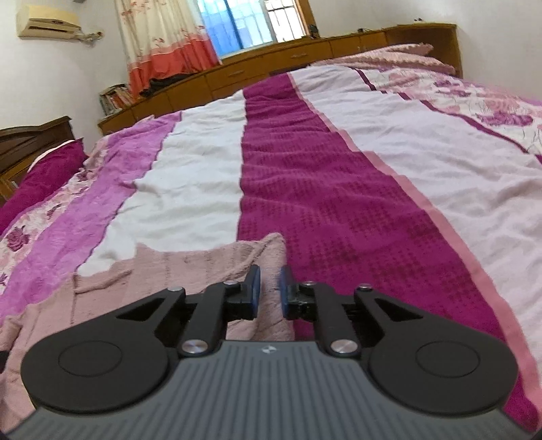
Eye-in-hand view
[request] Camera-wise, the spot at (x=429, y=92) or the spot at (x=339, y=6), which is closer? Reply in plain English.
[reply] Of the spot at (x=429, y=92) and the spot at (x=339, y=6), the one in front from the camera's view is the spot at (x=429, y=92).
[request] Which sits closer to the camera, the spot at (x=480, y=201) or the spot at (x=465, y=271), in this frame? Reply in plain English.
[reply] Between the spot at (x=480, y=201) and the spot at (x=465, y=271), the one more in the foreground is the spot at (x=465, y=271).
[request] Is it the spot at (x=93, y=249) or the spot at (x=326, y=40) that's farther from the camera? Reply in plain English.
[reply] Checking the spot at (x=93, y=249) against the spot at (x=326, y=40), the farther from the camera turns out to be the spot at (x=326, y=40).
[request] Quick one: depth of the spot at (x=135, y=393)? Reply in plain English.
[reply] The range from the camera to the spot at (x=135, y=393) is 1.4 inches.
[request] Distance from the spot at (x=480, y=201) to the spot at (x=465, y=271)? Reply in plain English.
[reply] The distance from the spot at (x=465, y=271) to the spot at (x=480, y=201) is 3.5 inches.
